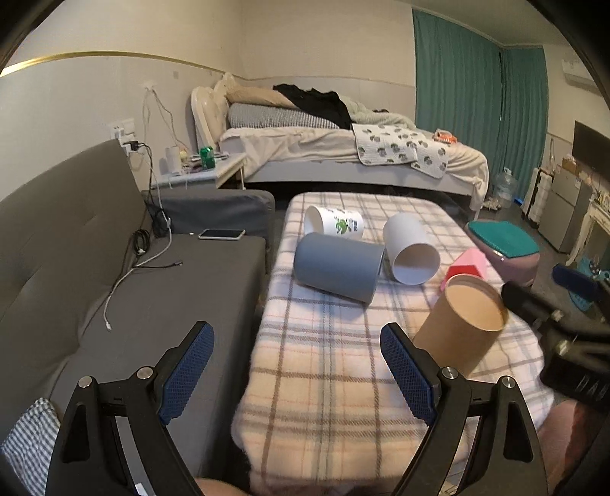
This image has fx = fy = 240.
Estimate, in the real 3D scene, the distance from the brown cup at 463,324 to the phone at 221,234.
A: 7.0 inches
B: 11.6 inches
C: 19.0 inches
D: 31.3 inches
D
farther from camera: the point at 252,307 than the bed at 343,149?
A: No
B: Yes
A
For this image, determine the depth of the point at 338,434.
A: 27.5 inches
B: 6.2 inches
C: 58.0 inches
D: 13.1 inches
B
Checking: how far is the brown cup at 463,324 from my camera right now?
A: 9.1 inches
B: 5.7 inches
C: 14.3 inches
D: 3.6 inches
B
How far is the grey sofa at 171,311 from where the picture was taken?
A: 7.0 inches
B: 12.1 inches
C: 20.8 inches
C
